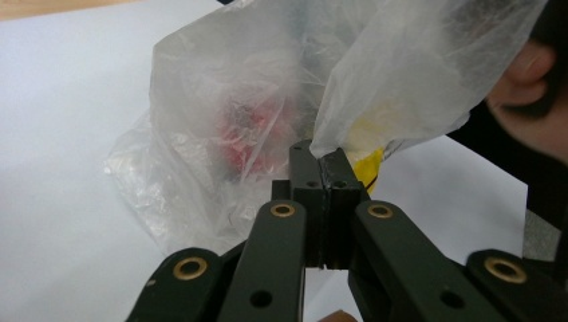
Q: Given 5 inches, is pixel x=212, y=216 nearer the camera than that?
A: no
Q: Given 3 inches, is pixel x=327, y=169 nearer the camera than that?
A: no
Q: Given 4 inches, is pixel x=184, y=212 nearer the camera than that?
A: no
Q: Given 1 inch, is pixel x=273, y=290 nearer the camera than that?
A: no
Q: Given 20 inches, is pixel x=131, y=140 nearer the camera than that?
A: yes
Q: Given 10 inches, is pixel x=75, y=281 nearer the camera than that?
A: yes
